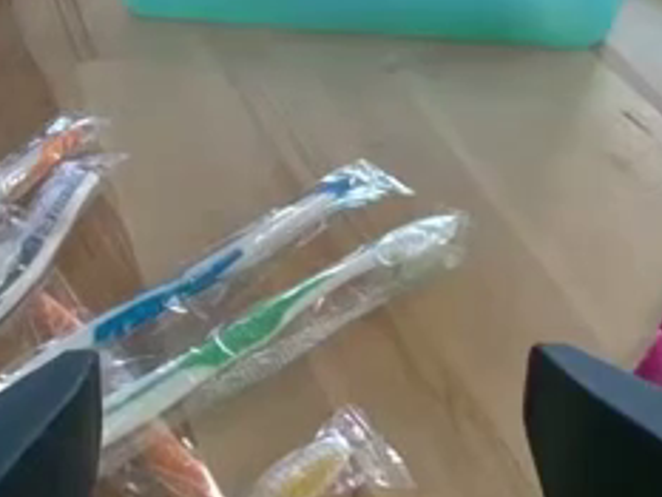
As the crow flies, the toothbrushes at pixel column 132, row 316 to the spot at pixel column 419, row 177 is 12.9 cm.
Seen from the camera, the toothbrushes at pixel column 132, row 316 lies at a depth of 31.0 cm.
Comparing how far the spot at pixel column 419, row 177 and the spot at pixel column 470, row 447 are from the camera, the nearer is the spot at pixel column 470, row 447.
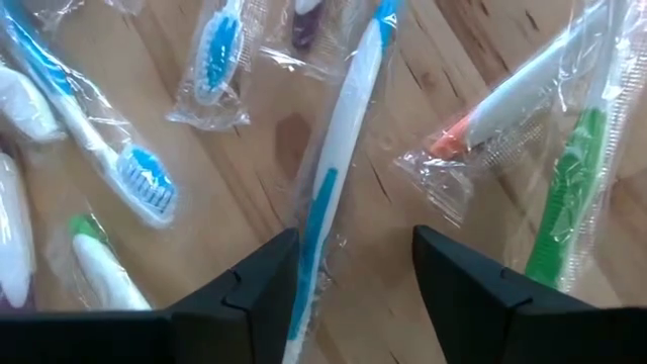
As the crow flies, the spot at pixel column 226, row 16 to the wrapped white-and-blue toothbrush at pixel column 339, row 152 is 5.9 cm.
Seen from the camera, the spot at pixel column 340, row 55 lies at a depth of 11.0 cm.
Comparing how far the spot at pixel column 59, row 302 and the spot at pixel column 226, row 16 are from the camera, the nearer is the spot at pixel column 226, row 16.
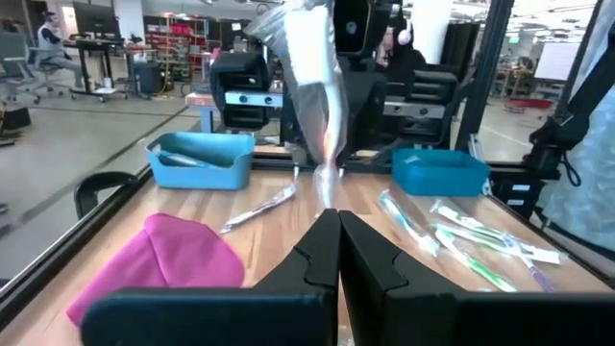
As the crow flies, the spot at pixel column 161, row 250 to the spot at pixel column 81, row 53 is 589.6 cm.
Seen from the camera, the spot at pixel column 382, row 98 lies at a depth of 22.4 cm.
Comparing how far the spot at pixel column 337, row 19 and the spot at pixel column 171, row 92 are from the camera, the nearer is the spot at pixel column 337, row 19.
